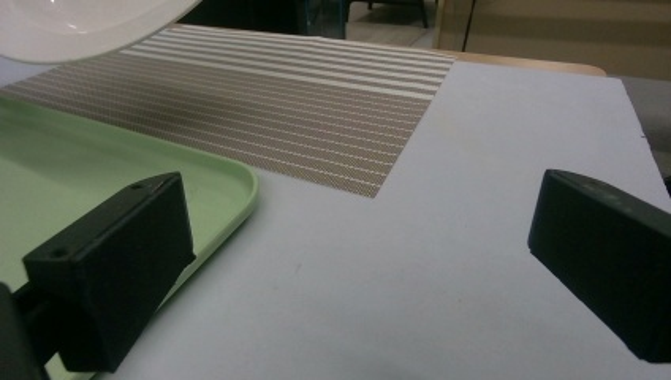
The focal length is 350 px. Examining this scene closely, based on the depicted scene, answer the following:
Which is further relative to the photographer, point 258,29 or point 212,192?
point 258,29

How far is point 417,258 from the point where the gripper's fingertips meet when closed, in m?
0.077

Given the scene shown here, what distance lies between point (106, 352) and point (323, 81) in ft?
1.108

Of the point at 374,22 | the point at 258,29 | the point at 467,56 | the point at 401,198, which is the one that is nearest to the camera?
the point at 401,198

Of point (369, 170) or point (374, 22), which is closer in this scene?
point (369, 170)

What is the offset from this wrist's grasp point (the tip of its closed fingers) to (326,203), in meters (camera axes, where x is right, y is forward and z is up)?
(-0.014, 0.100, -0.002)

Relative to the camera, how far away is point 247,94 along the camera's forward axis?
0.345 metres

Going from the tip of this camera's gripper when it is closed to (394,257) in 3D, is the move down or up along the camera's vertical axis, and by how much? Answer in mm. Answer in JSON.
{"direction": "down", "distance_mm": 28}

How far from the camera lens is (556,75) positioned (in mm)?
355

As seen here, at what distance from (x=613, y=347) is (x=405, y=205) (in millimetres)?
113

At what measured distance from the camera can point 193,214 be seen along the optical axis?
0.203 meters

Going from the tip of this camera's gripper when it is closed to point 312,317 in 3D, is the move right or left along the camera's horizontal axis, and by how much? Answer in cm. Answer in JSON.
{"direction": "left", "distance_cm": 1.9}

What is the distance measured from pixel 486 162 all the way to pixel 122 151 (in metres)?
0.268

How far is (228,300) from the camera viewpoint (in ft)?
0.532

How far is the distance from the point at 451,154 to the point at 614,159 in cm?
11.0

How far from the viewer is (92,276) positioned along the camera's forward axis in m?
0.056

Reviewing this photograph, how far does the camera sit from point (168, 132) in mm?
288

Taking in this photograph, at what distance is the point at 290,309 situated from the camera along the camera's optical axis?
6.15 inches

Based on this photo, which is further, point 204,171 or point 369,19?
point 369,19

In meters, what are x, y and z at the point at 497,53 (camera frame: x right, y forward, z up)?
(0.659, 1.384, 0.553)

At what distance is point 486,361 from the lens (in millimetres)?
133

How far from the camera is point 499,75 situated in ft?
1.186

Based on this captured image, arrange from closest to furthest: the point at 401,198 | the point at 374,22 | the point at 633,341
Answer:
1. the point at 633,341
2. the point at 401,198
3. the point at 374,22

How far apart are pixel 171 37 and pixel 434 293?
548 mm

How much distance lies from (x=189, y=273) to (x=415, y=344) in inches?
4.24

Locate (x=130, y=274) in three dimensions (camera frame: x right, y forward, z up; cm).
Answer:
(-3.9, 6.5, -1.6)

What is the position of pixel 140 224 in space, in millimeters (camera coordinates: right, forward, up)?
(-39, 69, -7)
